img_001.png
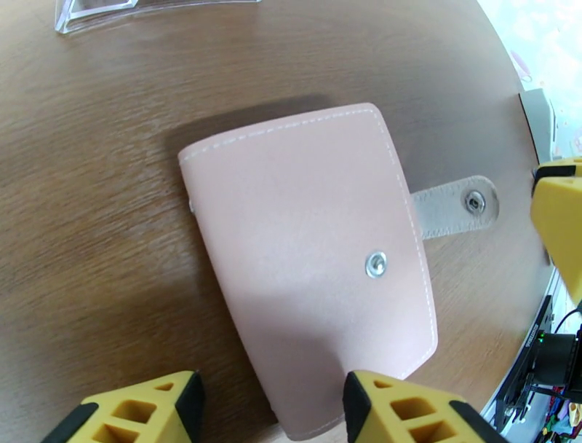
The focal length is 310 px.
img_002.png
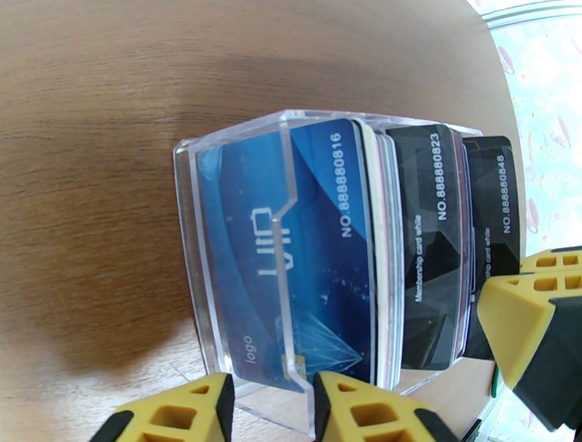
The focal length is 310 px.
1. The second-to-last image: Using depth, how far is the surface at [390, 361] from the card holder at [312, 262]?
Straight-line distance, the surface at [390, 361] to the card holder at [312, 262]: 5.1 cm.
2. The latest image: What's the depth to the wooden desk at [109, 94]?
The range from the camera to the wooden desk at [109, 94] is 8.7 cm.
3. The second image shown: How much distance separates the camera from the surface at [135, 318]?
The photo places the surface at [135, 318] at a depth of 9.6 cm.
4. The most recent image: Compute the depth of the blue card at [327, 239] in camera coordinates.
The depth at the blue card at [327, 239] is 7.4 cm.
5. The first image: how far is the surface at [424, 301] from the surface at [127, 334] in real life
The segment joining the surface at [127, 334] and the surface at [424, 301] has a length of 10.6 cm.
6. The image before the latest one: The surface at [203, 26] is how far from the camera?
The camera sees the surface at [203, 26] at a depth of 10.1 cm.
